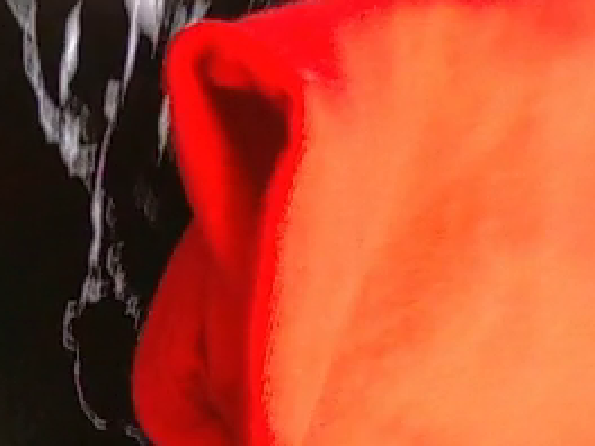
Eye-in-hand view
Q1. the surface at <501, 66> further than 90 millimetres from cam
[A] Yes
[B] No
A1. A

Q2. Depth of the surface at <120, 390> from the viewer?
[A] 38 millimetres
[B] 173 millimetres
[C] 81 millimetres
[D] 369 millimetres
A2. B

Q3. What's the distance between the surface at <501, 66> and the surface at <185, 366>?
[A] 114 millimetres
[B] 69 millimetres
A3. A

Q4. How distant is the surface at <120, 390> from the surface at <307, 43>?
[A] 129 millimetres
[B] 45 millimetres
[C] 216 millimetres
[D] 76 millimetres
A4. D

